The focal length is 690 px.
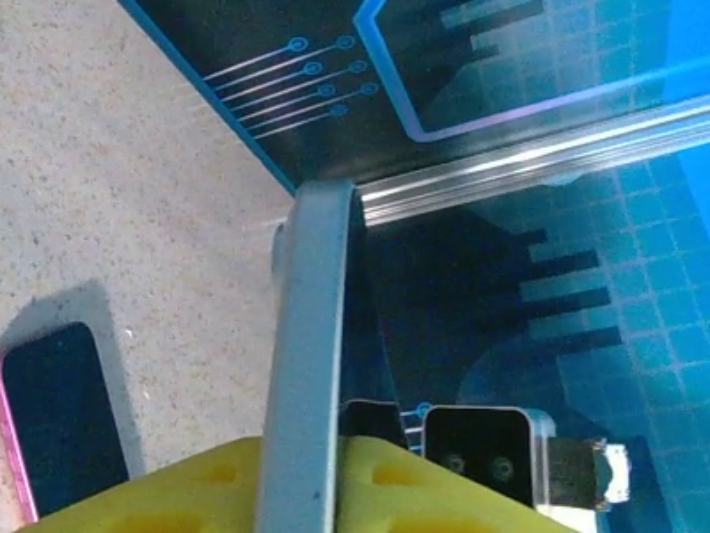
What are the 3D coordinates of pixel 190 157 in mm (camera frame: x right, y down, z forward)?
(-132, -88, 544)

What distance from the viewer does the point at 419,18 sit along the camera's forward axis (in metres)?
0.609

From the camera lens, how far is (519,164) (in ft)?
2.673

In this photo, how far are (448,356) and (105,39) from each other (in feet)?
1.632

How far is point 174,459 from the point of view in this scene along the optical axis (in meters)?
0.428

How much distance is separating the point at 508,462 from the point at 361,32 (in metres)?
0.461

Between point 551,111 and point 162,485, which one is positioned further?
point 551,111

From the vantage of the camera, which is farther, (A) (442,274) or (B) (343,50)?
(A) (442,274)

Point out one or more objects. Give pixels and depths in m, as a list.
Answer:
- pink-rimmed phone (63, 414): 0.323 m

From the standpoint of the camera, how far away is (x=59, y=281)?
0.355 metres

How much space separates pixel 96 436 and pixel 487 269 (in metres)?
0.547

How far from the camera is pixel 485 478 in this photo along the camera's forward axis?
0.821 feet

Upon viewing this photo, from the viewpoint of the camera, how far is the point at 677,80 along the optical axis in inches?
29.05

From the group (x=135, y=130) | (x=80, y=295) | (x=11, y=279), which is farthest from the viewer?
(x=135, y=130)

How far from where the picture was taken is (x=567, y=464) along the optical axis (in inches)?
9.69

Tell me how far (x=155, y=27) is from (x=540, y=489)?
1.570ft

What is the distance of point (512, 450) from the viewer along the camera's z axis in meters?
0.248

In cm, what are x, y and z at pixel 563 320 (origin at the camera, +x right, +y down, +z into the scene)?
(21.9, 5.6, 76.0)
